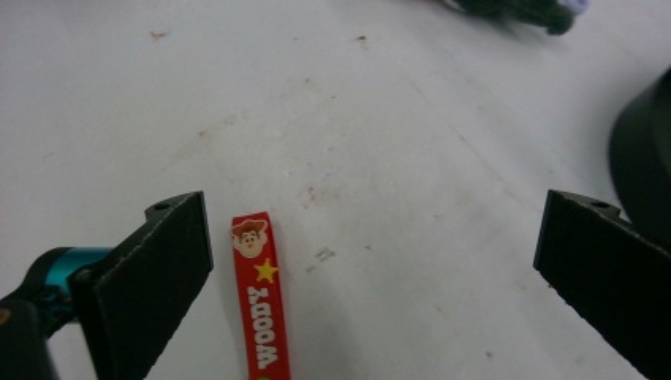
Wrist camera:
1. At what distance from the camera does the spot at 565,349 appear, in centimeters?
14.7 cm
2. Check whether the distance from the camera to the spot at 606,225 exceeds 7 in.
No
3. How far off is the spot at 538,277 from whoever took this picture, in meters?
0.159 m
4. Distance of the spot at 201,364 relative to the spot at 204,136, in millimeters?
116 mm
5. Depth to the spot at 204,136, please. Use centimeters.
19.4 cm
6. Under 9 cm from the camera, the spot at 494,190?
No
